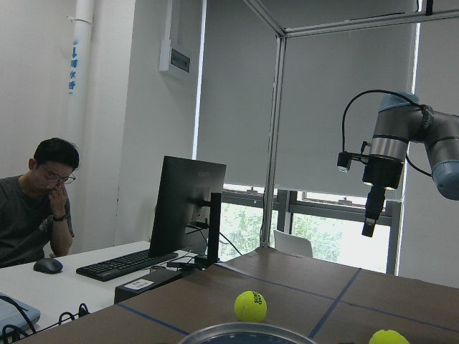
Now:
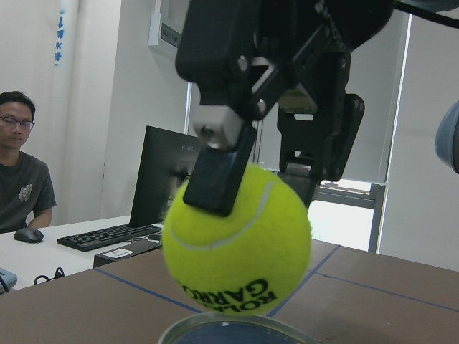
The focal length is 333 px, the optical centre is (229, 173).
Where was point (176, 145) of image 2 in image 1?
[193, 173]
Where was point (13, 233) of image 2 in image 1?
[33, 264]
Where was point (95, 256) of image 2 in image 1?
[116, 288]
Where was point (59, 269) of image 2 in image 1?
[82, 305]
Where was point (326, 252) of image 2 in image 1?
[348, 277]
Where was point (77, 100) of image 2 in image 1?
[91, 127]
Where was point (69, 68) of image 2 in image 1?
[83, 96]
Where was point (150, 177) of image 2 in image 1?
[169, 206]
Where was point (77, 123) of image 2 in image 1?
[91, 149]
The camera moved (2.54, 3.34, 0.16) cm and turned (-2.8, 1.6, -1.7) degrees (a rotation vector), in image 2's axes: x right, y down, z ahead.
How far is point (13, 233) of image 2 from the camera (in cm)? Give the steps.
Same point in image 1: (33, 264)
Lens distortion: small
Corrected for the turn = (33, 264) rotated by (2.8, -1.6, 1.7) degrees = (20, 242)
Shift in y = 242 - 233 = 9 px, too small to triangulate
Estimated depth ≈ 122.8 cm
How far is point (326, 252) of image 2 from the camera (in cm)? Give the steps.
Same point in image 1: (348, 277)
Lens distortion: small
Corrected for the turn = (348, 277) rotated by (2.8, -1.6, 1.7) degrees = (333, 262)
Shift in y = 262 - 252 = 10 px
Pixels from centre = 262 - 173 = 89 px
Depth = (focal length * move down - pixels from centre * move ahead) / shift = (333 * 3.34 - 89 * 0.16) / 10 = (1112.22 - 14.24) / 10 = 1097.98 / 10 = 109.8 cm
